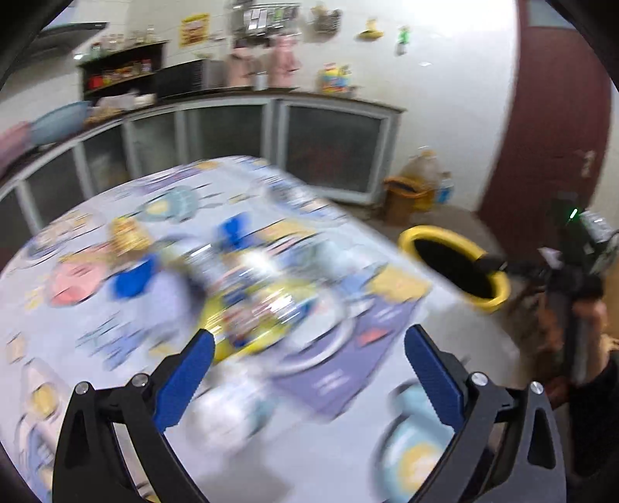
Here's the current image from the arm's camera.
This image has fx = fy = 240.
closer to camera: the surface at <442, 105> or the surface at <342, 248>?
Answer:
the surface at <342, 248>
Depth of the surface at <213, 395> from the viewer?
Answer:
0.6 ft
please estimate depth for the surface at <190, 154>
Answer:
4.1 ft
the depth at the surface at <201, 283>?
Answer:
0.7 ft
